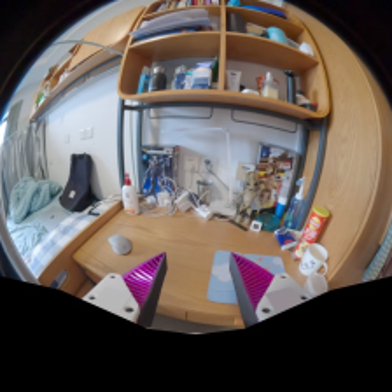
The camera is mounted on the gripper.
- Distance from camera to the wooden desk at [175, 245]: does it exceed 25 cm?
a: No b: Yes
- b
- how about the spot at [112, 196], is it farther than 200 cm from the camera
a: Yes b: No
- b
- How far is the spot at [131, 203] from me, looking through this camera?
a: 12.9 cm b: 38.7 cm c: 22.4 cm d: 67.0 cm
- d
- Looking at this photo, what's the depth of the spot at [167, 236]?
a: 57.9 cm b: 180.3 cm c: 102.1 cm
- a
